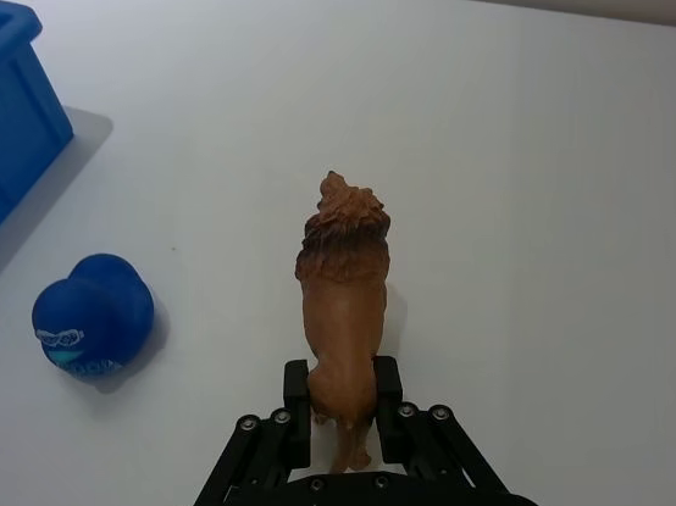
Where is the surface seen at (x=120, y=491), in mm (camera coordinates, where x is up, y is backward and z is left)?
(-86, -170, 78)

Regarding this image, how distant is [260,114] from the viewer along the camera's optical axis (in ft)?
0.977

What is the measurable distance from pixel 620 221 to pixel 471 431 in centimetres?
14.4

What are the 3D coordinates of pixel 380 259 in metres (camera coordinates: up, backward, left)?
(-0.002, -0.162, -0.014)

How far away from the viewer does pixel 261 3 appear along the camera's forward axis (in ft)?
1.231

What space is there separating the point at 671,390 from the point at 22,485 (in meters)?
0.254

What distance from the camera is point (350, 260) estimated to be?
160 mm

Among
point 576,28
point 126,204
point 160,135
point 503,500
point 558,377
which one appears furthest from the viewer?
point 576,28

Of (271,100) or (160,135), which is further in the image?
(271,100)

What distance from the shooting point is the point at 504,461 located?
0.592 ft

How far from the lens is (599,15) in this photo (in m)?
0.371

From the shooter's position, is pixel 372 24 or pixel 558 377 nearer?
pixel 558 377

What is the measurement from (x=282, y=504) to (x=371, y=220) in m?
0.090

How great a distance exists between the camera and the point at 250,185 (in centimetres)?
26.3

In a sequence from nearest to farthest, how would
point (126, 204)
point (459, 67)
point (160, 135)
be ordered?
point (126, 204) → point (160, 135) → point (459, 67)

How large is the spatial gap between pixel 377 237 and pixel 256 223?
0.101 m

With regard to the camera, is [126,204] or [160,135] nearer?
[126,204]

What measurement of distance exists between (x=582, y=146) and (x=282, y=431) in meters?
0.243

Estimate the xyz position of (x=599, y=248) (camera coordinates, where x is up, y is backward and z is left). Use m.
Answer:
(0.002, -0.242, -0.131)

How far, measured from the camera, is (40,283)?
0.222 metres

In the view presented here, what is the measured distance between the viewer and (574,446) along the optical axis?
0.605 feet

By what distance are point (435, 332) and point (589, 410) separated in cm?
6.7

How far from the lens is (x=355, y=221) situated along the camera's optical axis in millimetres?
160
